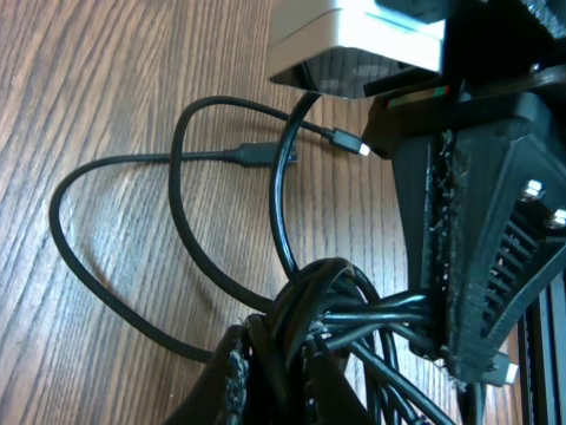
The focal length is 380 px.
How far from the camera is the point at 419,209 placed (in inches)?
5.07

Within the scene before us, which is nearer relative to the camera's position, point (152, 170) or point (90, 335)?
point (90, 335)

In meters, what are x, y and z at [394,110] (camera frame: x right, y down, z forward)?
(0.042, -0.039, 0.145)

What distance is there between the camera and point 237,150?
0.810 ft

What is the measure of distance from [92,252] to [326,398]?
0.607 ft

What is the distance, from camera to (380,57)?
0.327 ft

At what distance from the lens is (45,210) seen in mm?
205

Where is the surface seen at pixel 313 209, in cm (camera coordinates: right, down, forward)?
(2.0, -0.2, 26.0)

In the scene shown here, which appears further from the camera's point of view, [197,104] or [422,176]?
[197,104]

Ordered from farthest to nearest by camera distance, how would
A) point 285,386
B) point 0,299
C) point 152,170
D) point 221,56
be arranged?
point 221,56
point 152,170
point 0,299
point 285,386

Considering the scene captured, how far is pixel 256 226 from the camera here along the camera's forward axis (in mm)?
243

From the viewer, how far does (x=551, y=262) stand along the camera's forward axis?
126 millimetres

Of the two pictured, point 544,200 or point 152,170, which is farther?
point 152,170

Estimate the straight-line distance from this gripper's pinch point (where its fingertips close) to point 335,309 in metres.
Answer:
0.02

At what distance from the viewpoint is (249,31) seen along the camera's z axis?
27.5 centimetres

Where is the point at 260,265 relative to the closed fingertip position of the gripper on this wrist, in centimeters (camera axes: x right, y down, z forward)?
(-1.3, -0.1, 14.3)

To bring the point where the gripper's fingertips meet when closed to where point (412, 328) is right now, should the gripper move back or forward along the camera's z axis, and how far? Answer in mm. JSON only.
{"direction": "forward", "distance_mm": 26}

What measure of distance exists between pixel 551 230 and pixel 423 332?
0.179 ft

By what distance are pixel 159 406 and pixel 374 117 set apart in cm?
18.1

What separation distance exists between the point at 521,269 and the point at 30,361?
0.726 feet

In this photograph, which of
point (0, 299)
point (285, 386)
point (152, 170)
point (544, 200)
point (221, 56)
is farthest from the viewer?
point (221, 56)

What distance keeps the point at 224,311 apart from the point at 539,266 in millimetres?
160

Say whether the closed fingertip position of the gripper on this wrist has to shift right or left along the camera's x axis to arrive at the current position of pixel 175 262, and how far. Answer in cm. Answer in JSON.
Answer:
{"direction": "left", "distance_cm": 6.2}

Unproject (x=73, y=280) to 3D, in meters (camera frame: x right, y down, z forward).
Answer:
(-0.111, 0.036, 0.202)

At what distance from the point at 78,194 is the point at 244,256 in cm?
10.1

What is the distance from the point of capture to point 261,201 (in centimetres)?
24.9

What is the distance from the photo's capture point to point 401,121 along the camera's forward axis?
14.0 cm
